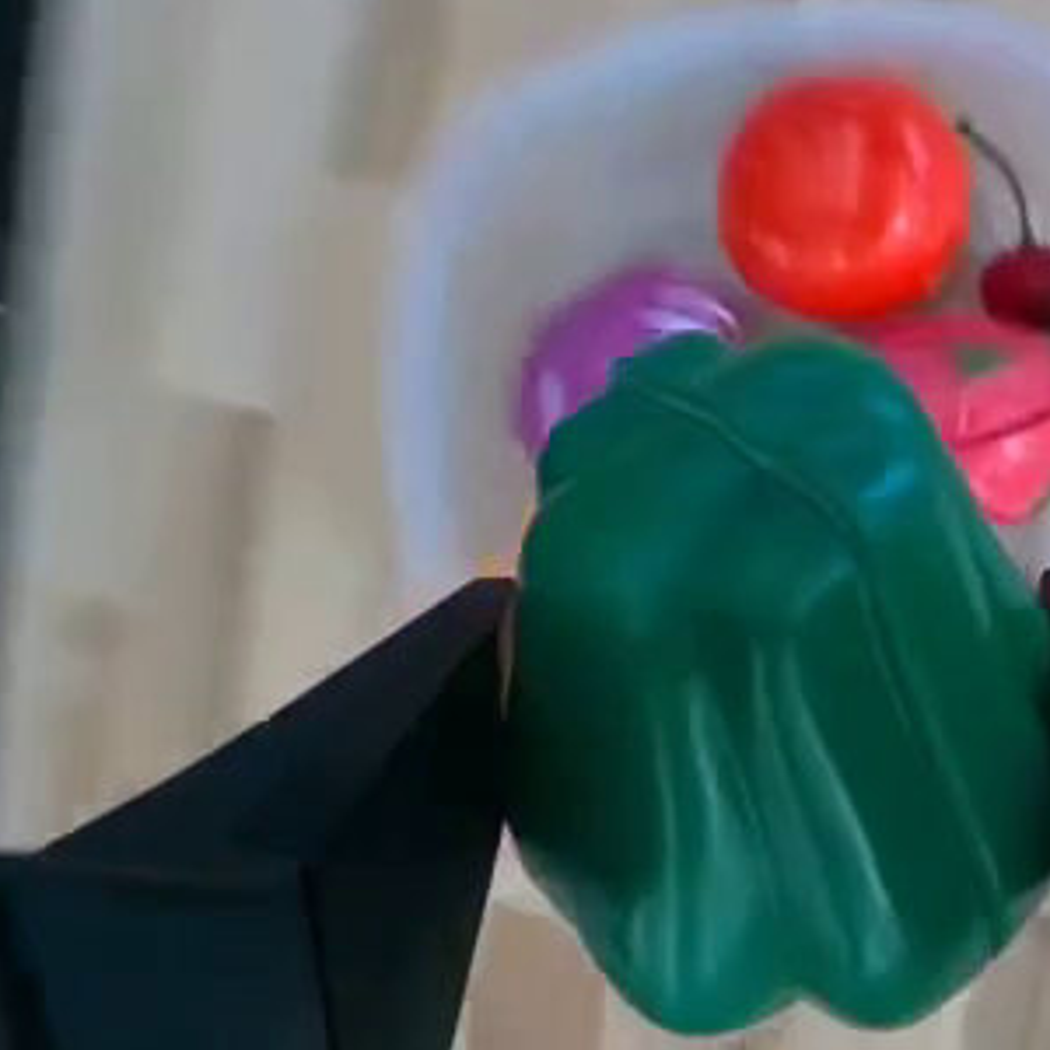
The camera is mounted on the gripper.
Input: Splitting the photo down the middle, which half would be wrong to throw away if the red tomato seen at (845, 204) is needed, left or right?
A: left
B: right
Output: B
Input: If a robot cleared objects in order of distance from the camera, nearest first, would the toy pepper seen at (782, 775) be cleared before the red tomato seen at (845, 204)?
A: no
B: yes
Output: B
Input: Should a planner that only sees the right half of the picture be able to grasp the toy pepper seen at (782, 775)?
A: no
B: yes
Output: B
